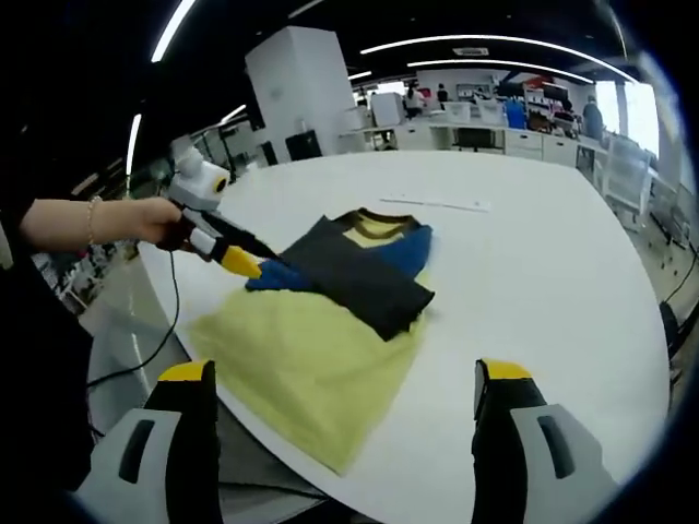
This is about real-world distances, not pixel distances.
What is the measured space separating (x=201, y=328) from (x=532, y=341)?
52.5 cm

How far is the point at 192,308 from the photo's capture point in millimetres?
422

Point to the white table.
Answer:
(546, 272)

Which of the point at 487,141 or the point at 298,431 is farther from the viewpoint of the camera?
the point at 487,141

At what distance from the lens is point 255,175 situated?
1.541 m

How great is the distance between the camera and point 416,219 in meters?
0.489

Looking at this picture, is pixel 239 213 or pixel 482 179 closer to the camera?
pixel 482 179

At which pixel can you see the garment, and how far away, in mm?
[328, 301], 349 mm

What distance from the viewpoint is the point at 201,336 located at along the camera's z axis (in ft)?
1.130

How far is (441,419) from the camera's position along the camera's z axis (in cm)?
17.6

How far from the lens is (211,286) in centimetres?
47.4

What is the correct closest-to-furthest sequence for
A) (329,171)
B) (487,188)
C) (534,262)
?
(534,262) → (487,188) → (329,171)

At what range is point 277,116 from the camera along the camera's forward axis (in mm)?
2808

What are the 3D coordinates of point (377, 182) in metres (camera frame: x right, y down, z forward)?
(0.106, -0.264, 0.729)

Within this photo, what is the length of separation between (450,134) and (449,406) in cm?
315.6

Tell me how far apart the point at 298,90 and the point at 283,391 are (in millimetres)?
3288

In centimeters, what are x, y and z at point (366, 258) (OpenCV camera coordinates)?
(3.7, -0.8, 40.1)

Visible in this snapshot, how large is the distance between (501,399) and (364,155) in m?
1.235

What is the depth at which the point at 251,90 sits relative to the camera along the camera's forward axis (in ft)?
8.713
